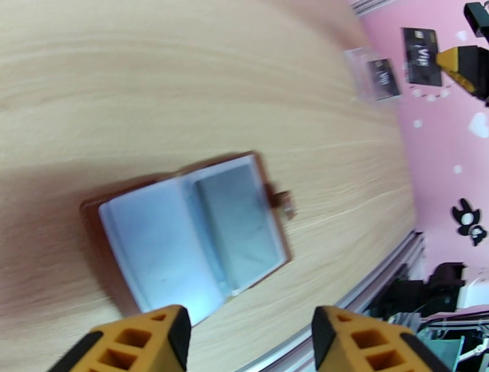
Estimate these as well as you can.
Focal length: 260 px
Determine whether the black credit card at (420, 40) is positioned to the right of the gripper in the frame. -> yes
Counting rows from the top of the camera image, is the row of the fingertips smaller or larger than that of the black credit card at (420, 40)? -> larger
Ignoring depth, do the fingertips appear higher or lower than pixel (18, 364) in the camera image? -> higher
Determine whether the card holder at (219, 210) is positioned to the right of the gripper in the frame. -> no
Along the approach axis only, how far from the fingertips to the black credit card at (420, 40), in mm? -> around 241 mm
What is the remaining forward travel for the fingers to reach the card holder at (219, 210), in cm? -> around 10.0 cm
